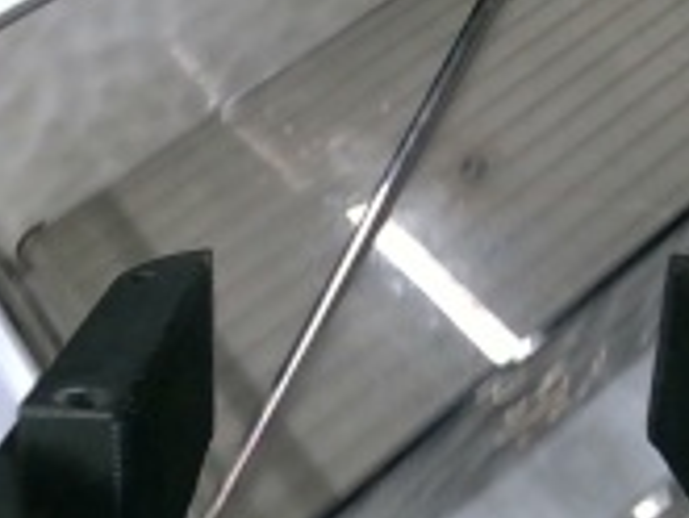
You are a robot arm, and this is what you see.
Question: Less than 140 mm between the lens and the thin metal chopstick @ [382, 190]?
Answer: no

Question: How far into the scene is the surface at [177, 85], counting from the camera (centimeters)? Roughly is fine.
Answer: 29 cm

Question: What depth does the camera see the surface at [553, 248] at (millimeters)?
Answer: 263 mm

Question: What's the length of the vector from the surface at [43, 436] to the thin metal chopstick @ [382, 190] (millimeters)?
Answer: 215 mm

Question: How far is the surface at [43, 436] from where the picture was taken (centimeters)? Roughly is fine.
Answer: 7 cm

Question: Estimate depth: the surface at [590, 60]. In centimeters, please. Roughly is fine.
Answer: 30 cm

